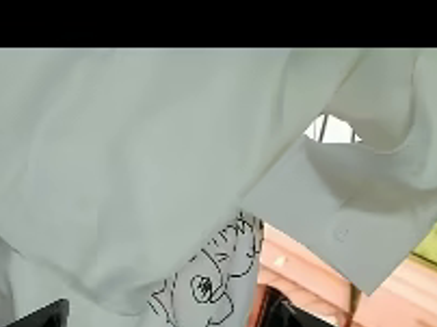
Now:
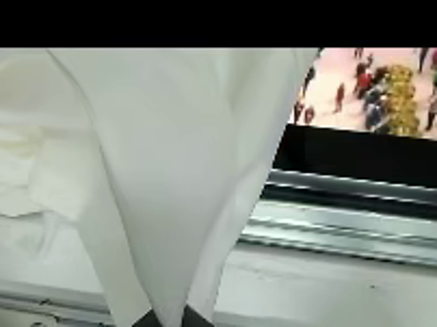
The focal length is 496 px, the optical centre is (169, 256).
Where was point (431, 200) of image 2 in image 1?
out of view
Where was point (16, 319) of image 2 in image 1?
out of view
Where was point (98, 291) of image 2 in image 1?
out of view
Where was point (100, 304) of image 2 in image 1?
out of view
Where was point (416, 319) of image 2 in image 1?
out of view
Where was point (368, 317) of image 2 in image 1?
out of view
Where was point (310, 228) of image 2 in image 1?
out of view
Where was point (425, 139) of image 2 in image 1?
out of view
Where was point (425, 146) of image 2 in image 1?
out of view
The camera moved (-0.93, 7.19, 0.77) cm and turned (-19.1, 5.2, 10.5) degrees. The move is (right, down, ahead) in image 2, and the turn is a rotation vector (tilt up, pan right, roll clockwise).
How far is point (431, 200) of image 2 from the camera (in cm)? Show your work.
In image 1: out of view, so can't triangulate
Estimated depth ≈ 37.0 cm
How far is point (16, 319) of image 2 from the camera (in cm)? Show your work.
In image 1: out of view, so can't triangulate
Estimated depth ≈ 45.8 cm
